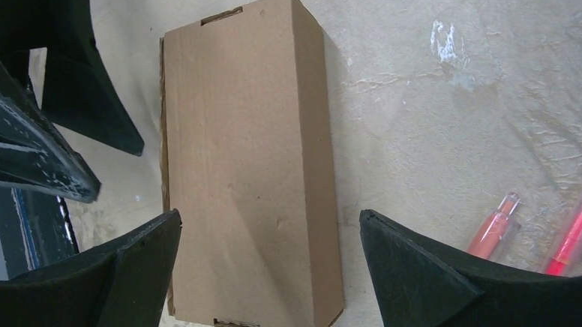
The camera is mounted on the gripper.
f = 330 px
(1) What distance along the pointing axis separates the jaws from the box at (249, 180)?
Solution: For the fingertips to be even with the box at (249, 180), the arm must advance 2.7 centimetres.
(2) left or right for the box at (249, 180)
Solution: To bring the tool in line with the box at (249, 180), nudge it left.
